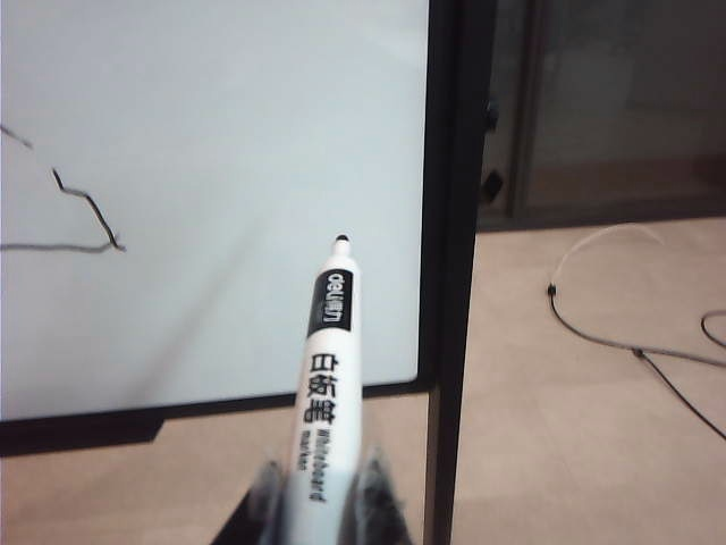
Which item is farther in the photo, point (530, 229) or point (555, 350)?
point (530, 229)

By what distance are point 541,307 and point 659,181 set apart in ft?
3.460

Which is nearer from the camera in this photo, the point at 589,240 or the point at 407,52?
the point at 407,52

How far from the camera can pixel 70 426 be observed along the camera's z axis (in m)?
0.433

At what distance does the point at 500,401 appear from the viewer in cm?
141.9

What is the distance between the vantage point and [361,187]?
37.1 cm

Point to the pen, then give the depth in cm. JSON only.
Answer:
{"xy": [327, 363], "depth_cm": 11.1}

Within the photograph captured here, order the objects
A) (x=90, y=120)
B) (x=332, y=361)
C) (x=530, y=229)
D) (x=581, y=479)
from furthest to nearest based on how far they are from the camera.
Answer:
(x=530, y=229), (x=581, y=479), (x=90, y=120), (x=332, y=361)

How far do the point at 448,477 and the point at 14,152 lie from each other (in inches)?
17.71

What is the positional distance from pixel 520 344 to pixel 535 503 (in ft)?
1.895

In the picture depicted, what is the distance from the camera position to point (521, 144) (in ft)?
7.310

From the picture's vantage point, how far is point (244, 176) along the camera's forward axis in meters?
0.358

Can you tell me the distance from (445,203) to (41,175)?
10.69 inches

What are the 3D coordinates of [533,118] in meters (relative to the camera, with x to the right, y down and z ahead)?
(0.690, -0.639, 2.175)

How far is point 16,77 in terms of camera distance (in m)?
0.311

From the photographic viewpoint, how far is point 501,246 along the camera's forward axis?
2226 mm

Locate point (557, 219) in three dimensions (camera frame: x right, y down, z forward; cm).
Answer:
(87.2, -23.7, 239.7)

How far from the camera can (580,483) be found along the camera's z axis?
3.896ft
